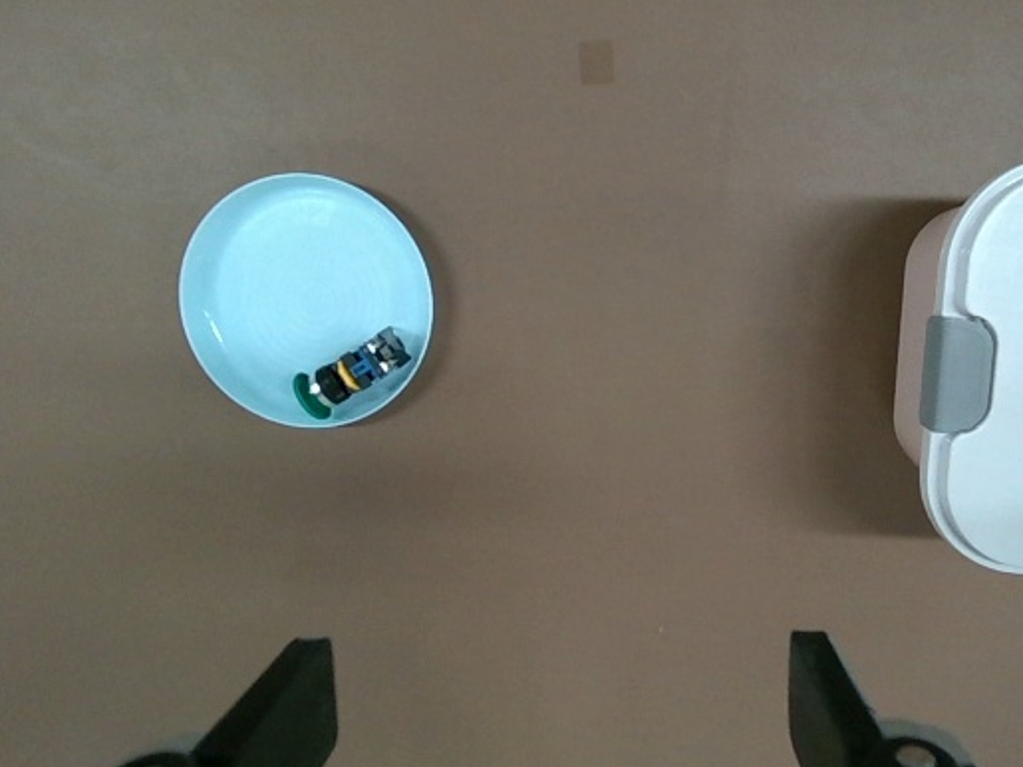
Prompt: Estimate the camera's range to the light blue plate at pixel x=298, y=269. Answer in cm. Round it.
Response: roughly 57 centimeters

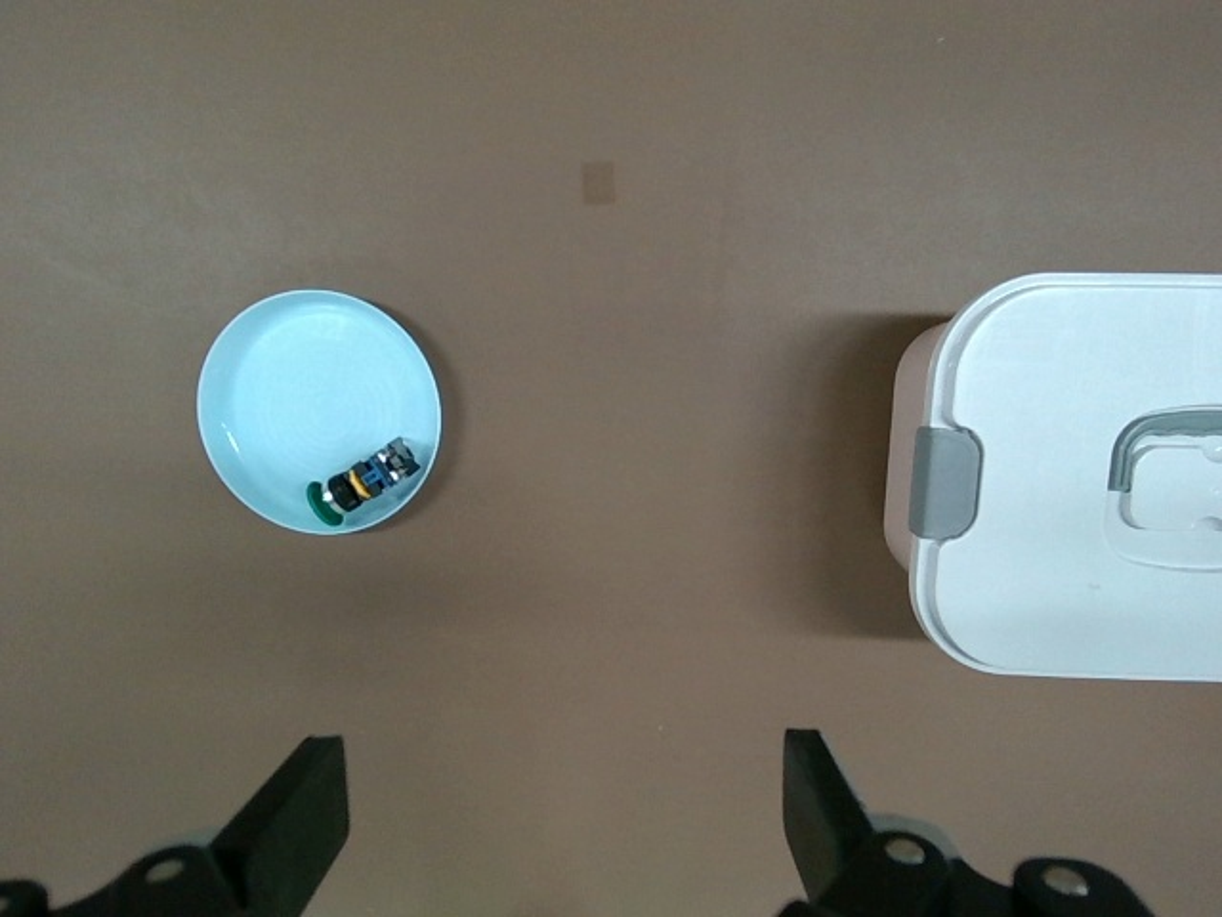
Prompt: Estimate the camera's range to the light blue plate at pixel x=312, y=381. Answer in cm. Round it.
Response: roughly 57 centimeters

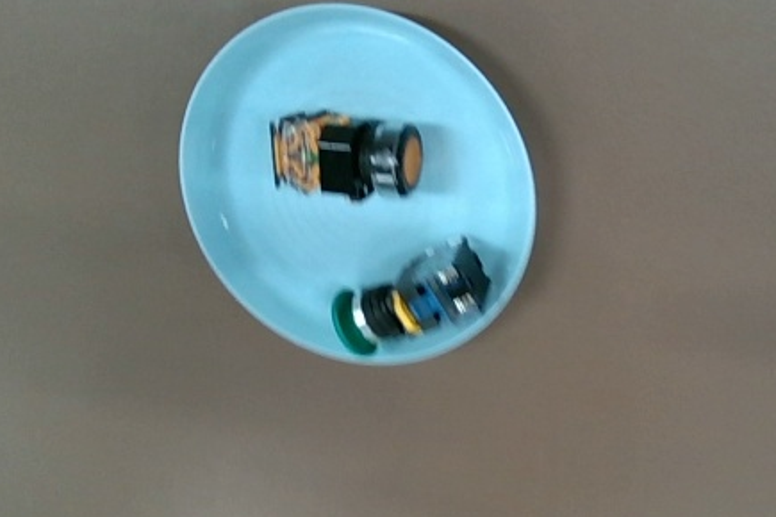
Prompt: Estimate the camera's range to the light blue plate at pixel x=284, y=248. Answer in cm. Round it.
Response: roughly 38 centimeters

